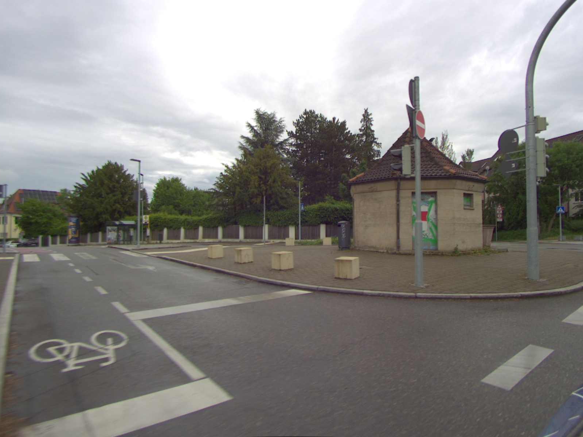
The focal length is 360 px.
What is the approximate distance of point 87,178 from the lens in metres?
48.1

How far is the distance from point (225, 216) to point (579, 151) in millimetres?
37026

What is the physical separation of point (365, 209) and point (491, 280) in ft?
20.4

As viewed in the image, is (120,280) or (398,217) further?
(398,217)

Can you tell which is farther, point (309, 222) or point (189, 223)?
point (189, 223)

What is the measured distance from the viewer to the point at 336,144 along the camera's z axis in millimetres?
43787

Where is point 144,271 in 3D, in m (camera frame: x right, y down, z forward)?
(-4.35, 1.50, 10.73)

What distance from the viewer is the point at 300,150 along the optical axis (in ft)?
174

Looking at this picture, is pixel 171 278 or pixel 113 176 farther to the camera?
pixel 113 176

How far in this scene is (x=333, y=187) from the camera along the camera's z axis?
47413 millimetres

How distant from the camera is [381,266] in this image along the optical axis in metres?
9.94

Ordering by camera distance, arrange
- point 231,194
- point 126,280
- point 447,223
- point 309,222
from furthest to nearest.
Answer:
point 231,194 → point 309,222 → point 447,223 → point 126,280

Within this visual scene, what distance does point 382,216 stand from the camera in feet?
43.1

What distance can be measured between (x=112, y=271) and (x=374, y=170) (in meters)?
9.62

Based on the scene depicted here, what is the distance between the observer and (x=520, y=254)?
491 inches

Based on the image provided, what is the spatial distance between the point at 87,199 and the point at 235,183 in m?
25.0

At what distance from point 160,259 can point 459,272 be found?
10750 mm

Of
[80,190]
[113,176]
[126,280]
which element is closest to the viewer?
[126,280]

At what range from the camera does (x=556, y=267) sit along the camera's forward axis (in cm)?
988

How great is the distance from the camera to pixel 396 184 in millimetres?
12563

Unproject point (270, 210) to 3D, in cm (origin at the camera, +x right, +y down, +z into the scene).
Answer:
(-189, -69, 3311)

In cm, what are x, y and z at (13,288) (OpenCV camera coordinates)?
(-557, 136, 730)

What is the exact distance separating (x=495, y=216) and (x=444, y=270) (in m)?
44.3
